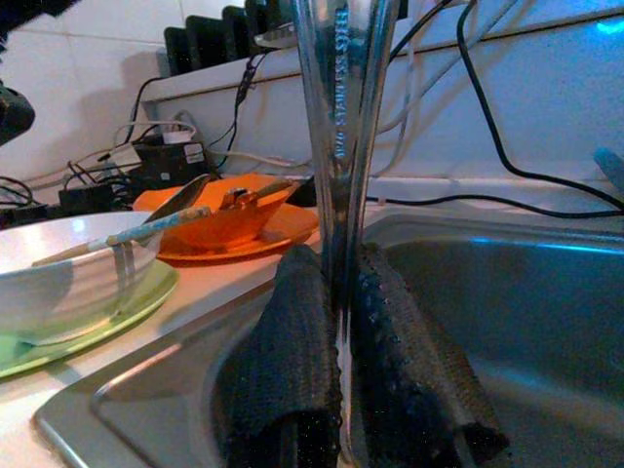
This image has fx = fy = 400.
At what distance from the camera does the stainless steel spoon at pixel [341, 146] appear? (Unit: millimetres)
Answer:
The camera is 84 millimetres from the stainless steel spoon at pixel [341, 146].
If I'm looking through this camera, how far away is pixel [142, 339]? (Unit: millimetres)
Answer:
It's roughly 266 millimetres from the lens.
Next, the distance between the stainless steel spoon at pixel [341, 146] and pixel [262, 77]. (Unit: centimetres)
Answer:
About 58.5 centimetres, straight-line.
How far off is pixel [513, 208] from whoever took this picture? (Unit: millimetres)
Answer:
It's 444 millimetres away.
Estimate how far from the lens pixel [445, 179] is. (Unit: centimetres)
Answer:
49.9 centimetres, roughly.
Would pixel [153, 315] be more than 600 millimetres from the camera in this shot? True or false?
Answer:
false
